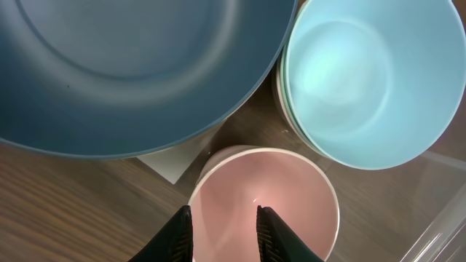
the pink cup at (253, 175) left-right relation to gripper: Right.
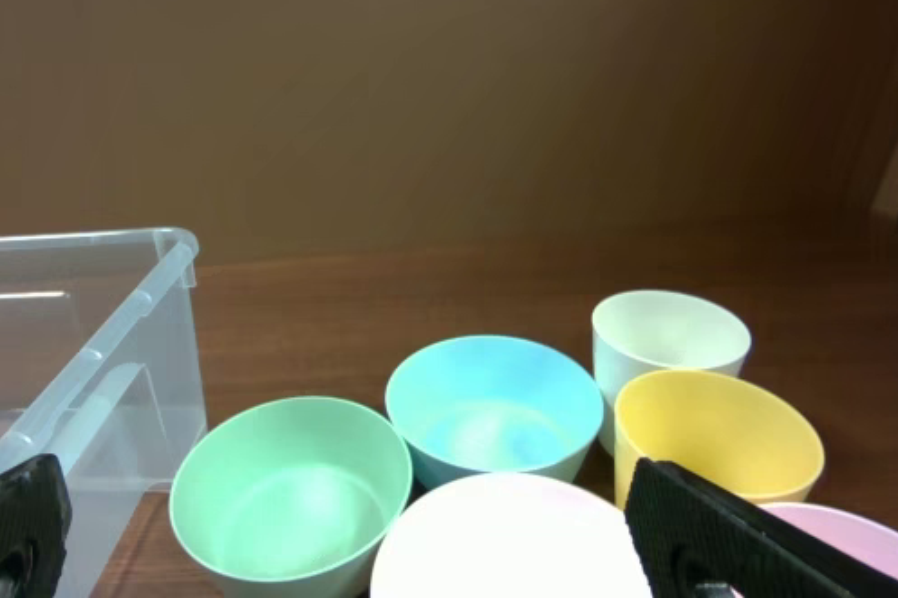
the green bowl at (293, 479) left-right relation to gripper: Left.
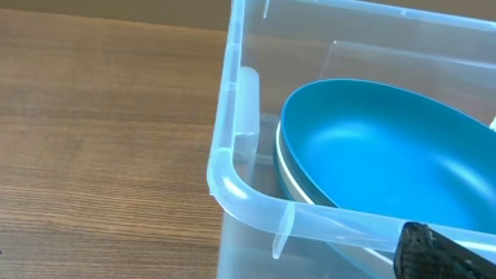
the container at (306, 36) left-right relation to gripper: Right.
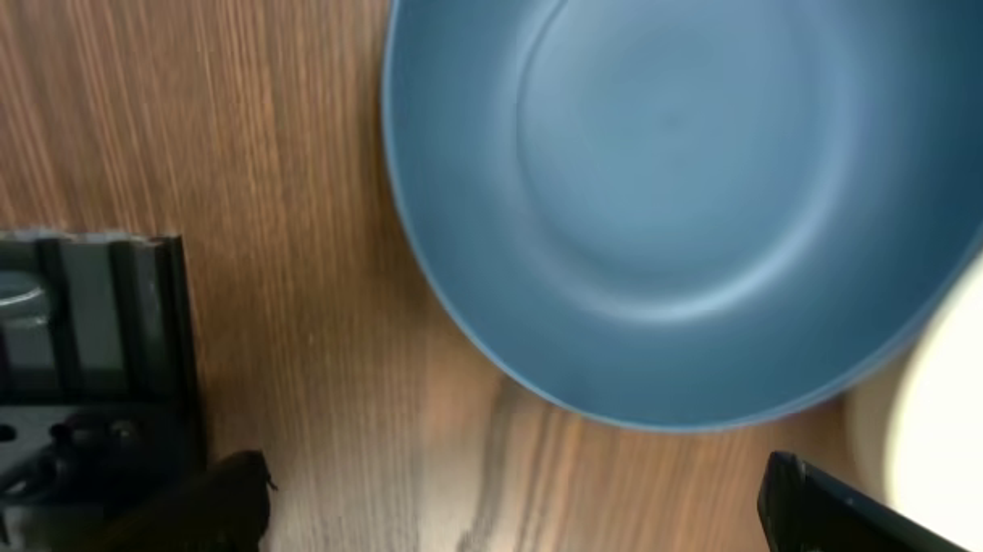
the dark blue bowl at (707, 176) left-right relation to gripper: Right.
